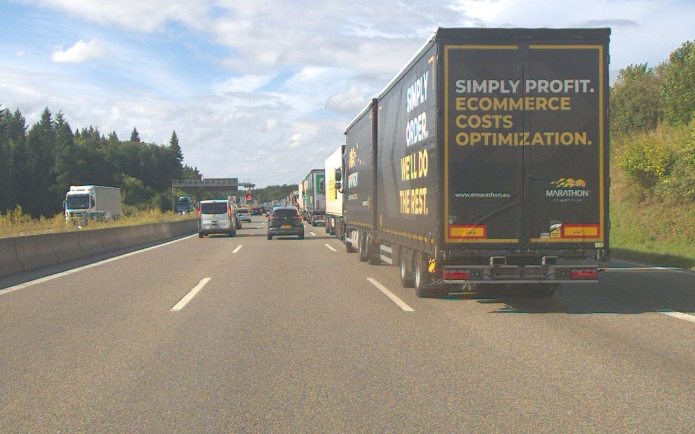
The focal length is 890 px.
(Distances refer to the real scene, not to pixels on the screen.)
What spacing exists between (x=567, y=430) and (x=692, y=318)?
23.5 feet

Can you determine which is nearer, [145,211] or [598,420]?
[598,420]

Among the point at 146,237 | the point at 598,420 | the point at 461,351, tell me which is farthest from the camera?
the point at 146,237

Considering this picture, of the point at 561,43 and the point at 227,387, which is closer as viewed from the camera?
the point at 227,387

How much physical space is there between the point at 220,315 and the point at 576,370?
5798 mm

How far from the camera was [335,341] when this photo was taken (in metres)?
10.5

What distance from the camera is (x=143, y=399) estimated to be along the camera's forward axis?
7188mm

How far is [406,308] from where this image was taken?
13361 mm

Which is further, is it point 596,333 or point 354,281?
point 354,281

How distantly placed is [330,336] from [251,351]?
5.53ft

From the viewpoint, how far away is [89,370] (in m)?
8.30

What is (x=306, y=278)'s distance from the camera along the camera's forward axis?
1915cm

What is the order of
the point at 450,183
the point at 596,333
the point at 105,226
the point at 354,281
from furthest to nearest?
the point at 105,226 > the point at 354,281 > the point at 450,183 > the point at 596,333

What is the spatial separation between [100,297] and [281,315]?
431 cm

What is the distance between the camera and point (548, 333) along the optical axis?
36.6ft

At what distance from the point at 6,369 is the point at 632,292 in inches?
449

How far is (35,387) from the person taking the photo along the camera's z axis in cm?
753

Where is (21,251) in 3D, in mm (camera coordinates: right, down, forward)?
(-8261, 849, 22177)

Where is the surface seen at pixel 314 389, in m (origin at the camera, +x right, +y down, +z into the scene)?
(-0.28, 1.40, 7.57)

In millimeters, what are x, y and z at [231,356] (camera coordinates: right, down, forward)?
(-1215, 1392, 9304)

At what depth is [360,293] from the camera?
1601 centimetres

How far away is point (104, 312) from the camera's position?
13.1 m

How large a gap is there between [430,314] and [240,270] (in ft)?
31.0
